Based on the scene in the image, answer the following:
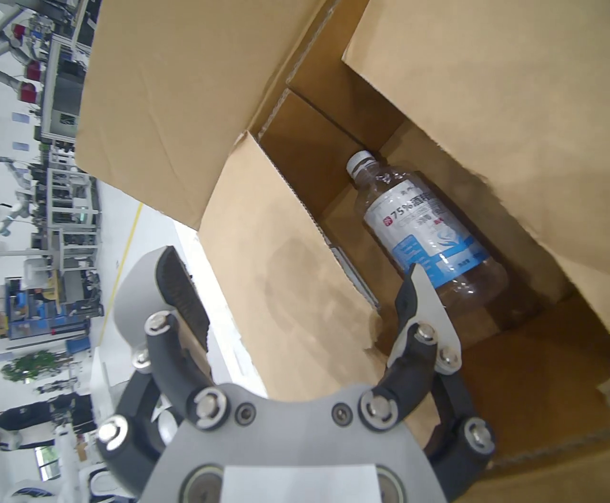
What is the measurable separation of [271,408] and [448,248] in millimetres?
168

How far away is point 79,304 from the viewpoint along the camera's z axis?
400.9 cm

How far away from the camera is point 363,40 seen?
5.74 inches

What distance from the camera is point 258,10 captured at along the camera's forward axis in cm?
13.6

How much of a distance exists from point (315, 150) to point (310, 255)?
13.0 centimetres

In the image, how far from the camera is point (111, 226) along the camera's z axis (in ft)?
11.452

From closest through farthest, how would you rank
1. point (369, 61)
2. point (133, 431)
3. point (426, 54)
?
point (133, 431)
point (426, 54)
point (369, 61)

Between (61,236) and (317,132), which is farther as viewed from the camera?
(61,236)

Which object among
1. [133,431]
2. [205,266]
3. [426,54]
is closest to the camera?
[133,431]

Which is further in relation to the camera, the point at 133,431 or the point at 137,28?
the point at 137,28

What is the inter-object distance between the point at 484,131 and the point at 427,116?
1.23 inches

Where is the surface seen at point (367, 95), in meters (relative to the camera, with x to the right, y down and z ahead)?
(0.062, -0.140, 0.195)

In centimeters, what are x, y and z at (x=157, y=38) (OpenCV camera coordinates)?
(-9.1, -14.0, 13.6)

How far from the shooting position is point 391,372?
6.8 cm

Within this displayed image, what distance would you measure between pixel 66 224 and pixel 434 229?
17.713 ft

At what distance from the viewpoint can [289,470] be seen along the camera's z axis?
0.157ft

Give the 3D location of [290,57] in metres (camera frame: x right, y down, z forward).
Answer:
(-0.004, -0.138, 0.155)

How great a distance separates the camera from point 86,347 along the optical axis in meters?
4.183

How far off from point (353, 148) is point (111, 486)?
2448 millimetres

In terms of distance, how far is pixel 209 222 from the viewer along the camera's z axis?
0.695ft

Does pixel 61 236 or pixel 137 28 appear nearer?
pixel 137 28

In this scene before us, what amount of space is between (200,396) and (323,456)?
0.034 m

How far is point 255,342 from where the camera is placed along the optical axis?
179 mm
